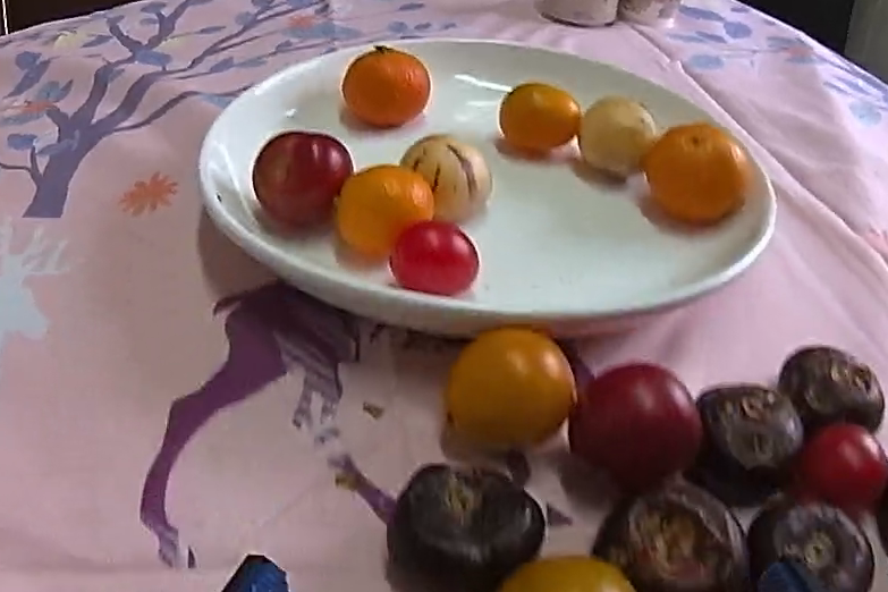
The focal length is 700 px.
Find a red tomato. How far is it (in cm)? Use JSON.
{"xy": [302, 171], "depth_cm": 25.1}
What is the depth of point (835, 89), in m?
0.470
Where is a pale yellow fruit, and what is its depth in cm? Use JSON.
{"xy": [617, 136], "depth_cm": 30.9}
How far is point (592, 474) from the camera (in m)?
0.214
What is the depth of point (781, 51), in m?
0.529
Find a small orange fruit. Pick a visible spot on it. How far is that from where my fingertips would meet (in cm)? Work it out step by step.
Where the fingertips would meet: at (520, 565), depth ≈ 13.1 cm
Small orange fruit: at (699, 171), depth ≈ 28.6 cm
Forward = object depth − fingertip depth = 28.6 − 13.1 = 15.5 cm
Right of the fingertips ≈ 7.7 cm
Down from the fingertips ≈ -12.6 cm
Straight-line distance = √(forward² + right² + down²) = √(15.5² + 7.7² + (-12.6)²) = 21.4 cm
